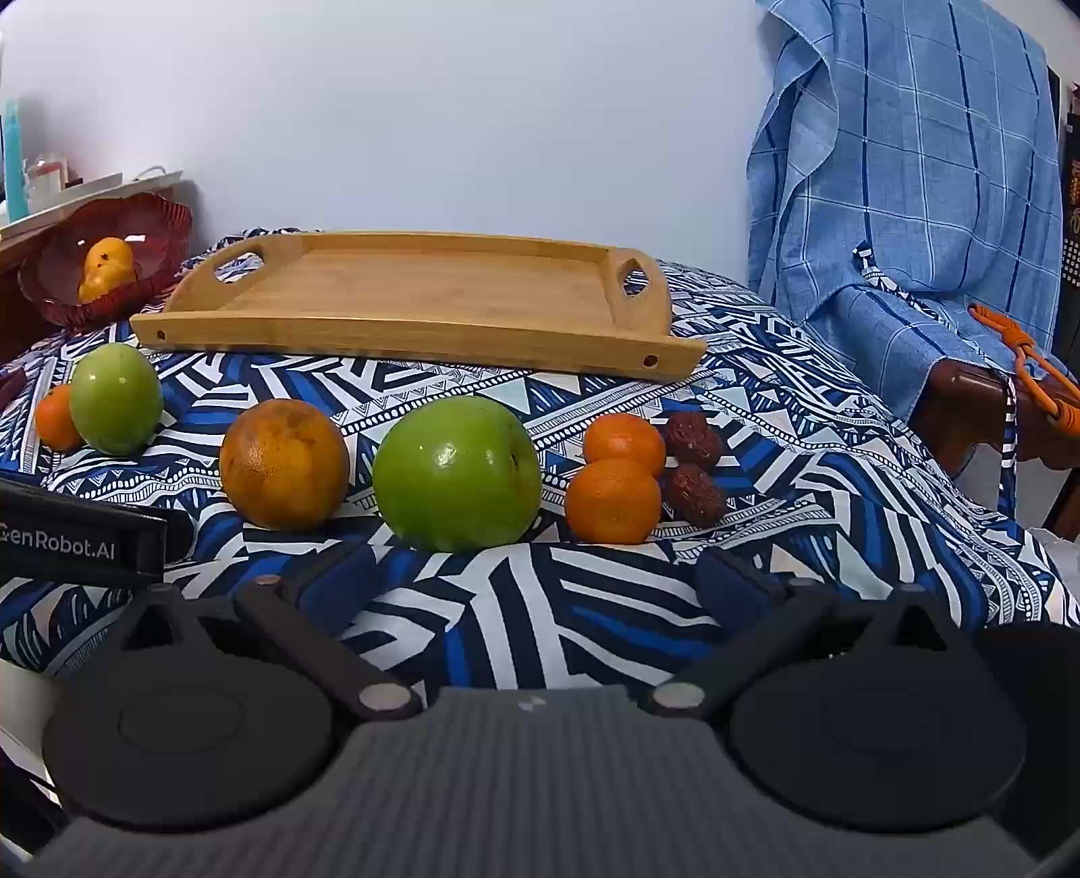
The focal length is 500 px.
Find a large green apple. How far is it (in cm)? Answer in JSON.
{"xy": [455, 473], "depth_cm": 15.1}
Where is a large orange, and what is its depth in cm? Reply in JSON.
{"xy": [283, 461], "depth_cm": 15.8}
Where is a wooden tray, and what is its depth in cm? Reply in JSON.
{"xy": [530, 303], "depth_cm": 36.1}
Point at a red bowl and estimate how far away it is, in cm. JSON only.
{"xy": [152, 223], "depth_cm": 42.5}
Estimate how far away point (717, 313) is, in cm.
44.8
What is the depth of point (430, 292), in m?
0.368
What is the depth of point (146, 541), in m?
0.104
